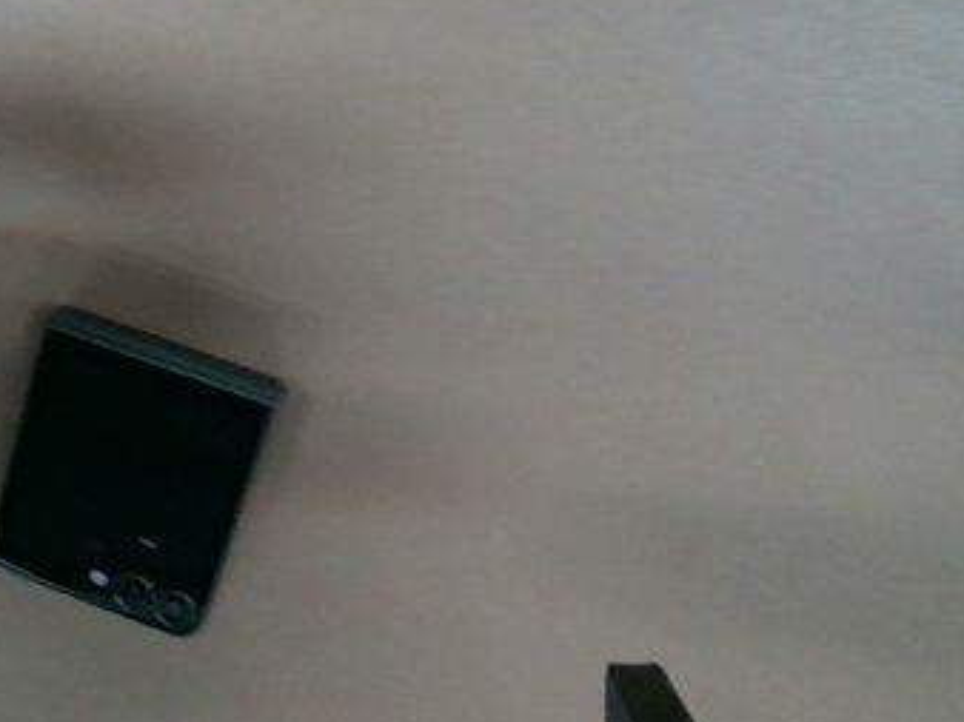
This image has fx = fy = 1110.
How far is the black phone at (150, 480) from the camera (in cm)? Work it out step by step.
Real size ≈ 6.8 cm
Endpoints: (18, 434), (237, 510)
Apparent size = √((237 − 18)² + (510 − 434)²) = 232 px
Depth = focal length × real size / apparent size = 1110 × 6.8 / 232 = 32.5 cm
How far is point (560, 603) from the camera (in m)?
0.325
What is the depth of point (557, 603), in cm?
32.5
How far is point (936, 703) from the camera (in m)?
0.316
